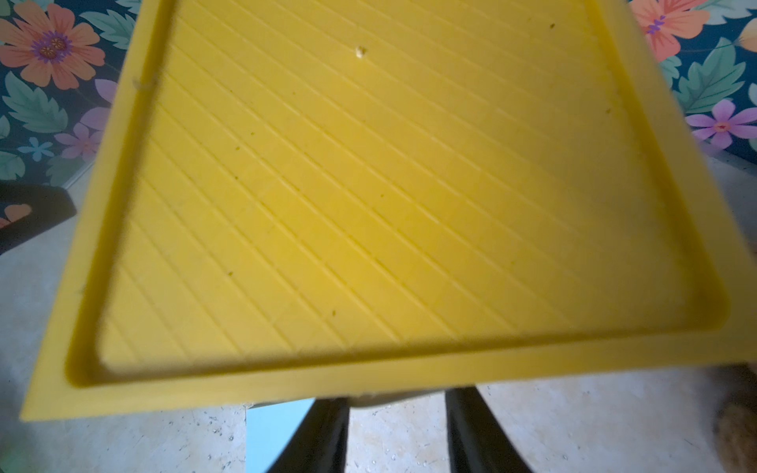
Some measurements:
Prompt: Give the along-axis distance from the fingertip plane to the light blue sticky note. Round it.
Response: Something like 0.09 m.

Prompt: In the left-right direction, how far is the light blue sticky note from the fingers? Round it.
Response: Should be 0.11 m to the left.

Prompt: quick one: wrist camera frame, up or down for the fingers to point at the light blue sticky note
Response: Looks like down.

